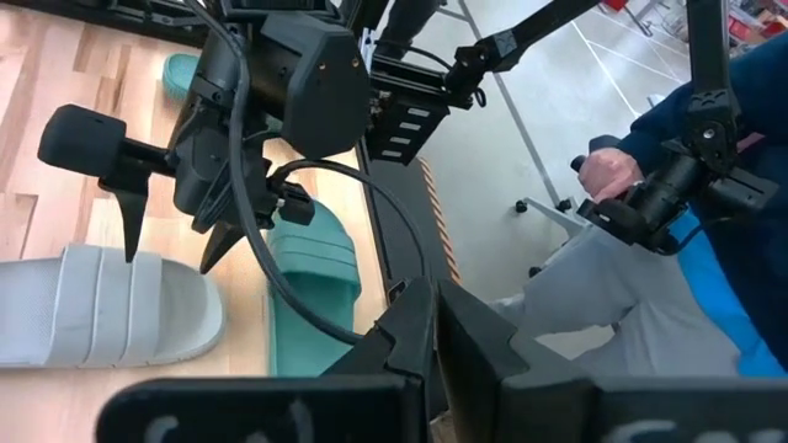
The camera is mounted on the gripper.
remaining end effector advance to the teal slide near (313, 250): 12 in
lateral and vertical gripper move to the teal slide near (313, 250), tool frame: Left 4 in, then down 5 in
